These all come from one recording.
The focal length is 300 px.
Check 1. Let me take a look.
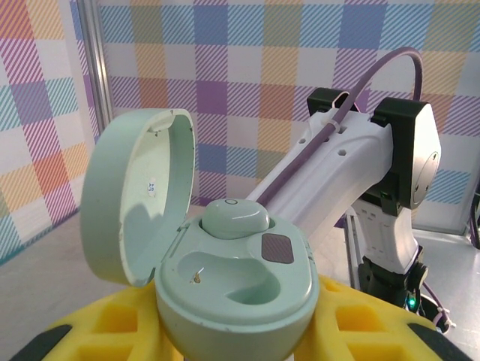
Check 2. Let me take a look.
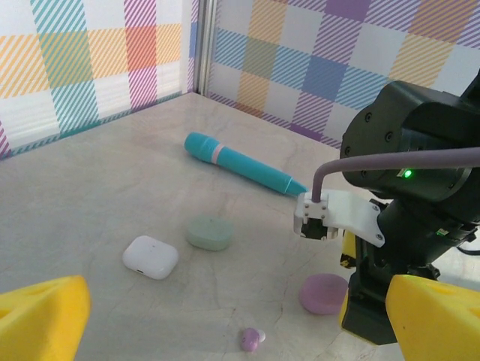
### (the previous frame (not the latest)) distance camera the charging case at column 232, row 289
6.8 cm

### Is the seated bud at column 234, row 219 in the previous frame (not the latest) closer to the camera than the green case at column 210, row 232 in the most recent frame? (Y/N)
Y

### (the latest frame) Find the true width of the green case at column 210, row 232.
5.7 cm

